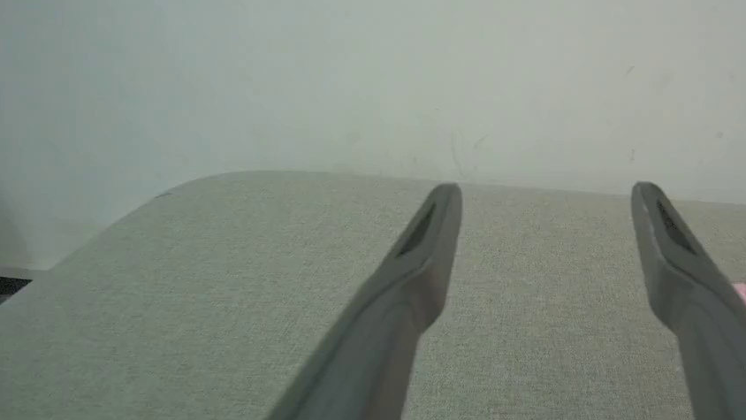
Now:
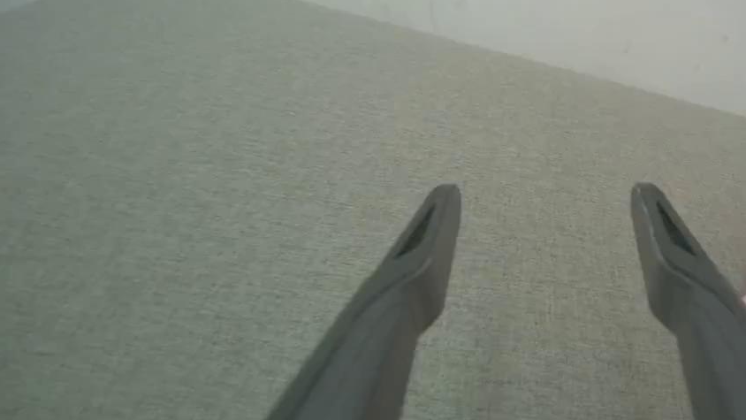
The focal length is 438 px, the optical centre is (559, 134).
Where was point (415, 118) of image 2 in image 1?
[454, 283]
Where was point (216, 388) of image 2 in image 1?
out of view
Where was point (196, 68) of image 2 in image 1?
[269, 268]
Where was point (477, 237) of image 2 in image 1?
[520, 397]
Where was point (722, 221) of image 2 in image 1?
hidden
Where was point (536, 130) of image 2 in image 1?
[559, 274]
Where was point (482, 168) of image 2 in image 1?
[516, 325]
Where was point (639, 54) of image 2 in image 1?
[645, 161]
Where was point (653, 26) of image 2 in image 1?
[653, 136]
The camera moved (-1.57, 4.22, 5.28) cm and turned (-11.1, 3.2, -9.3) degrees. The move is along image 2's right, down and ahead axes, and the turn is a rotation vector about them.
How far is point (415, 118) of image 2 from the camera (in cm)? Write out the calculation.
In image 1: (454, 283)
Lens distortion: small
Corrected for the turn = (454, 283) rotated by (11.1, -3.2, 9.3) degrees = (417, 175)
Parallax in y = 175 - 118 = 57 px
Pixels from centre = 175 - 134 = 41 px
Depth = (focal length * move down - pixels from centre * move ahead) / parallax = (438 * 4.22 - 41 * 5.28) / 57 = (1848.36 - 216.48) / 57 = 1631.88 / 57 = 28.6 cm
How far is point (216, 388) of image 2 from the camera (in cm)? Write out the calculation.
In image 1: out of view, so can't triangulate
Depth by eye: about 14.1 cm
